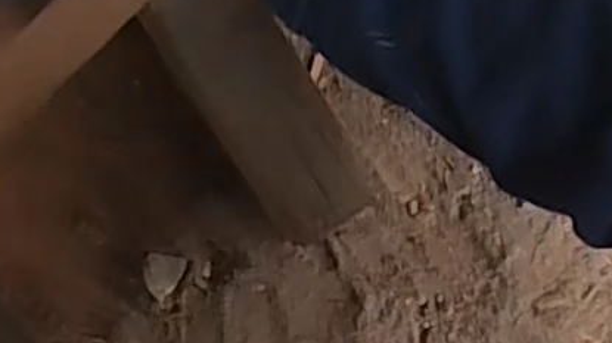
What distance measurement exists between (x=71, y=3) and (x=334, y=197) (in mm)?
157

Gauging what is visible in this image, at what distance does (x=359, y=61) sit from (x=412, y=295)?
0.244 metres

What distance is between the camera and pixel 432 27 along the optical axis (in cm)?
31.0

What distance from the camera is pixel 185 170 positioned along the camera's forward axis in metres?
0.543

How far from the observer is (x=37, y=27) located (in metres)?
0.404

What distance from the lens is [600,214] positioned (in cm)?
30.3

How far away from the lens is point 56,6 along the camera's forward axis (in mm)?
401

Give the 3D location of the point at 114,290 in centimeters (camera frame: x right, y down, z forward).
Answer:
(-11.8, 7.3, 53.0)

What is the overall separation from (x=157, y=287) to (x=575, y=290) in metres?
0.260

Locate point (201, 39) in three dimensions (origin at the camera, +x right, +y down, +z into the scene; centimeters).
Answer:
(-5.2, -6.5, 43.2)

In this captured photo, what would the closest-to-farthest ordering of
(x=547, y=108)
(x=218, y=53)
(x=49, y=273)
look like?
(x=547, y=108), (x=218, y=53), (x=49, y=273)

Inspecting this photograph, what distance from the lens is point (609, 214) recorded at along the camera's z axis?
29.9 cm

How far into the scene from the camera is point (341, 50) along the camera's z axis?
13.30 inches

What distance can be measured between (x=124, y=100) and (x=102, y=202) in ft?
0.213

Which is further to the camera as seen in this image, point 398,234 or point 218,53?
point 398,234

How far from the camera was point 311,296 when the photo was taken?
532 mm

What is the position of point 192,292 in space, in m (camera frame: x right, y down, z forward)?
(-0.070, 0.075, 0.533)

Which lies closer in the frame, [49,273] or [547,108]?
[547,108]

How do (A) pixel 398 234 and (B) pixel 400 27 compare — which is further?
(A) pixel 398 234

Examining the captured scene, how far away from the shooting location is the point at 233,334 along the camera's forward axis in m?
0.528

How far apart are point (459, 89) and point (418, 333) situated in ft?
0.857

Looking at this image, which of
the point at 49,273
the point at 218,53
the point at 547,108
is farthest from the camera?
the point at 49,273

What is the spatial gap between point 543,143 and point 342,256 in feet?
0.836
